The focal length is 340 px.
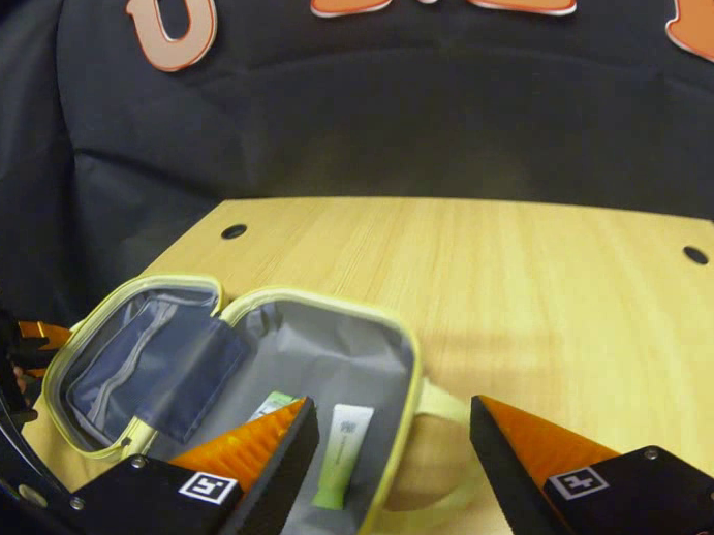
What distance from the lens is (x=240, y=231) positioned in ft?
1.888

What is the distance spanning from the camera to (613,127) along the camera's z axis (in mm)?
380

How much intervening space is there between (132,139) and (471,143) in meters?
0.641

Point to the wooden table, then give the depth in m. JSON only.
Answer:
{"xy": [549, 295], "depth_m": 0.375}

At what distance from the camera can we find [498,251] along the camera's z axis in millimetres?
455

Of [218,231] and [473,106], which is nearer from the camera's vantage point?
[473,106]

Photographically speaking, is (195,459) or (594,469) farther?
(195,459)

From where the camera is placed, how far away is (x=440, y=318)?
36.9 centimetres

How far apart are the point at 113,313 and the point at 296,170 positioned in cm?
42.7

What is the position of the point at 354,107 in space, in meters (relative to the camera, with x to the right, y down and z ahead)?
(-0.007, -0.288, 0.488)

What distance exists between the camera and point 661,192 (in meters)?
0.424

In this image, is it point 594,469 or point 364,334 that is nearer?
point 594,469

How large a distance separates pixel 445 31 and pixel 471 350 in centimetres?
47.0

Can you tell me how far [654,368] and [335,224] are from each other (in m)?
0.517

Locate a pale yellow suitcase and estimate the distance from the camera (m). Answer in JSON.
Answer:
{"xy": [301, 308], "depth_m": 0.318}

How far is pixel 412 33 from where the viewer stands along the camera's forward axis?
36.6 centimetres

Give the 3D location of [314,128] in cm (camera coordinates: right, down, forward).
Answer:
(-7.4, -26.8, 53.3)

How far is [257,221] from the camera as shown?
0.595 metres

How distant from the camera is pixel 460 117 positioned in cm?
46.0
